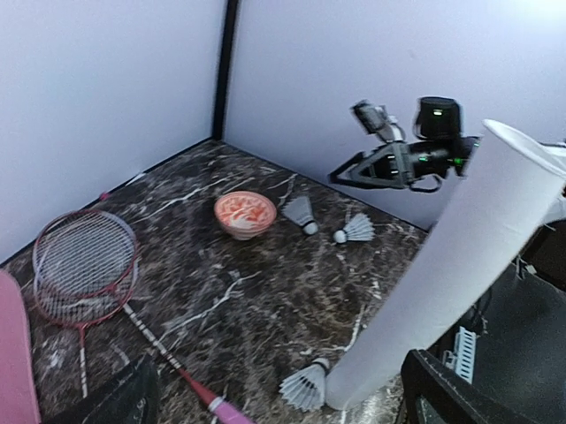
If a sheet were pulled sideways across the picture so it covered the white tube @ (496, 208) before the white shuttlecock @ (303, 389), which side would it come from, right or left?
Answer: right
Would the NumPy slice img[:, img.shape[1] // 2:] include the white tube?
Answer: yes
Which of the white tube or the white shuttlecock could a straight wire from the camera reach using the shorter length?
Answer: the white tube
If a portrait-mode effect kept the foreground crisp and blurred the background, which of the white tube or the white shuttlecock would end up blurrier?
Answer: the white shuttlecock
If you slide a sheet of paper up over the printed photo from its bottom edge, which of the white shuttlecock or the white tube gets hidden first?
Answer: the white shuttlecock
